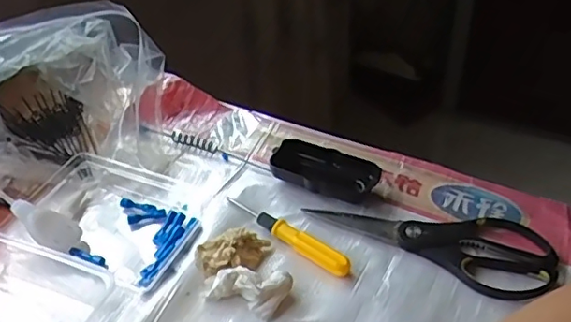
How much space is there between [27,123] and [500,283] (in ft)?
1.798

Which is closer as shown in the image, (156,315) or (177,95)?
(156,315)

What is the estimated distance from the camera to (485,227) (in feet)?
1.694

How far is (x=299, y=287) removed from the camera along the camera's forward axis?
1.570ft

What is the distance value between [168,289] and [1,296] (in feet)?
0.479

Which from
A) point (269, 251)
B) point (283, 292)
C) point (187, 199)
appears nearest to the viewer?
point (283, 292)

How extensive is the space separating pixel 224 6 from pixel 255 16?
9.1 centimetres

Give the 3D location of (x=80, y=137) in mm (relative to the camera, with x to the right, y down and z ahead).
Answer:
(-235, -27, 638)

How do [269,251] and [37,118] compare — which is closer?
[269,251]

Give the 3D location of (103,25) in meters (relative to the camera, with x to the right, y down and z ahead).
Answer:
(-0.207, -0.154, 0.633)

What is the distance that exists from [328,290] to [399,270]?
0.067 meters

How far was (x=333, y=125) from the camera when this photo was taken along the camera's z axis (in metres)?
1.930

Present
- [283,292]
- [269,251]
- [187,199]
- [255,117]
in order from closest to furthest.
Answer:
[283,292]
[269,251]
[187,199]
[255,117]

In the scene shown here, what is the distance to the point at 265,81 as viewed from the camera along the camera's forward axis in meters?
1.784

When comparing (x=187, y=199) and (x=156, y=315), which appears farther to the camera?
(x=187, y=199)

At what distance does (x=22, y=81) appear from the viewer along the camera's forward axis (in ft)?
2.362

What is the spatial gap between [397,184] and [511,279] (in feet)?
0.479

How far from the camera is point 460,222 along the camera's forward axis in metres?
0.521

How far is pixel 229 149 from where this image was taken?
624 mm

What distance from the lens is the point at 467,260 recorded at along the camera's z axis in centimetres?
48.3

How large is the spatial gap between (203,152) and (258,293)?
21.9 cm

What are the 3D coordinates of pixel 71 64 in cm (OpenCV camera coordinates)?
(-24.9, -11.3, 64.8)

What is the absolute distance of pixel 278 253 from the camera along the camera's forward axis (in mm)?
508
